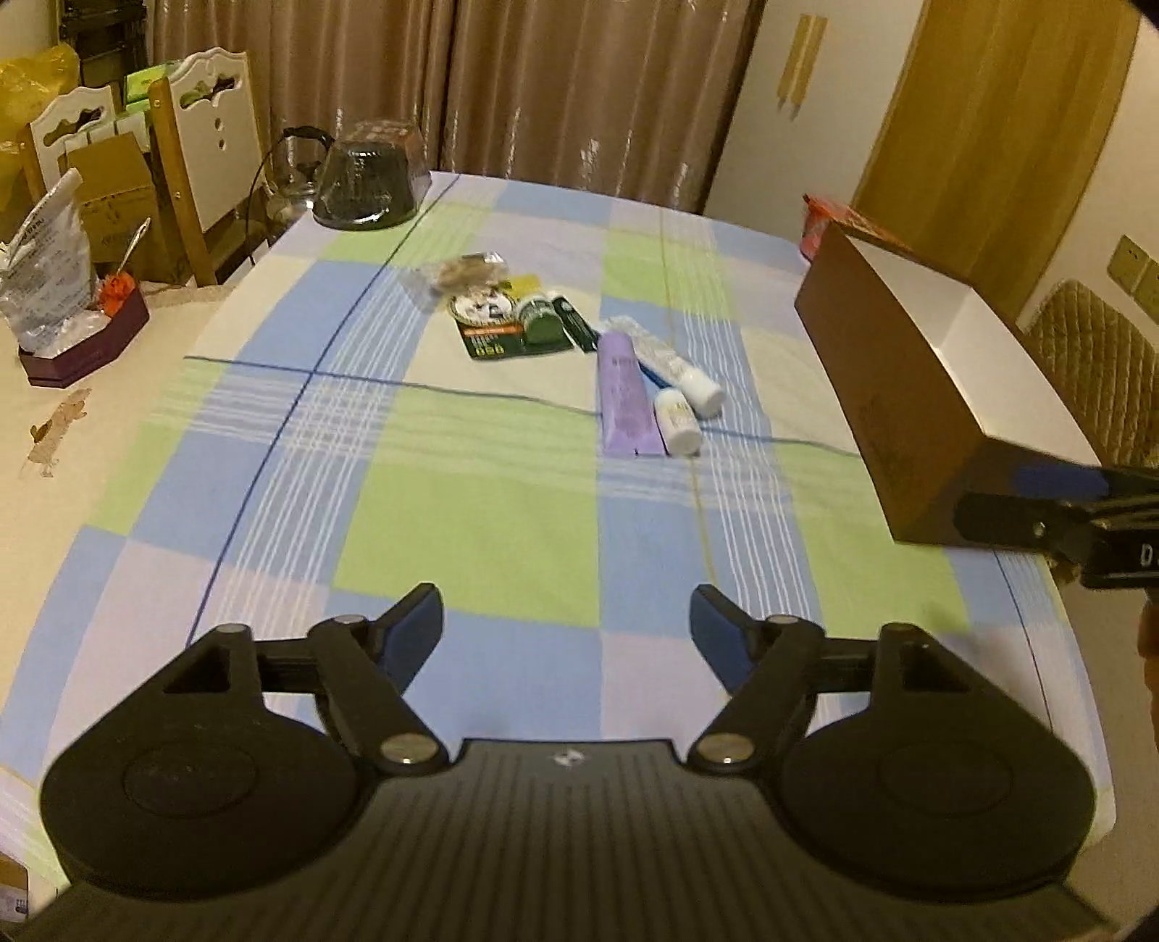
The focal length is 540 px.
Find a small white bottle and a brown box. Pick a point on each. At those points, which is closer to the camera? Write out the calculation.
Small white bottle: pixel (681, 436), depth ≈ 35.8 cm
Brown box: pixel (947, 403), depth ≈ 30.3 cm
Compare the depths: 30.3 < 35.8
Closer to the camera: brown box
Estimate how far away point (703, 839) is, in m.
0.04
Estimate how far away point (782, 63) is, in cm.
89.7
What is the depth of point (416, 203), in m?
0.55
